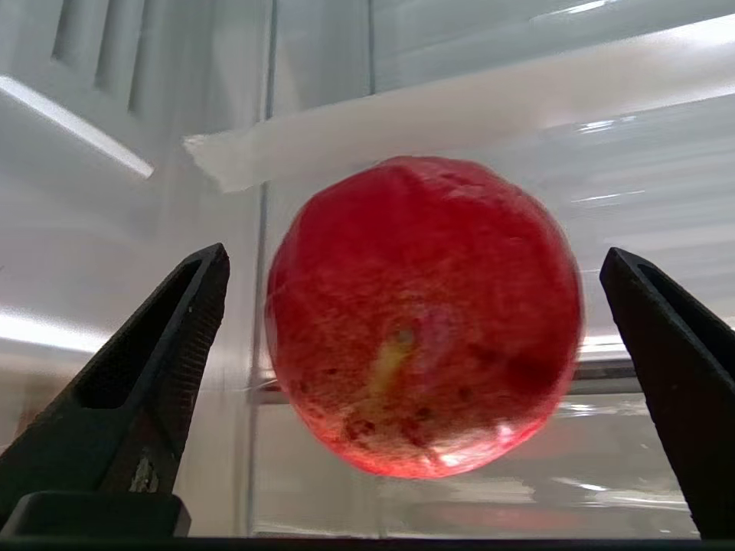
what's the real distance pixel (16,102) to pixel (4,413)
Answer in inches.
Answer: The actual distance between pixel (16,102) and pixel (4,413) is close to 9.4 inches.
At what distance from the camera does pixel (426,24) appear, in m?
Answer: In camera coordinates, pixel (426,24) has a depth of 0.290 metres.
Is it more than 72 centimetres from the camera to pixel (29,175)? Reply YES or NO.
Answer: NO.
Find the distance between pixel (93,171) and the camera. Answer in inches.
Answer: The camera sees pixel (93,171) at a depth of 11.8 inches.
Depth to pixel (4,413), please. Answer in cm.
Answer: The distance from the camera to pixel (4,413) is 37.2 centimetres.
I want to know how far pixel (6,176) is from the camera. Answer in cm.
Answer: In camera coordinates, pixel (6,176) has a depth of 28.4 centimetres.
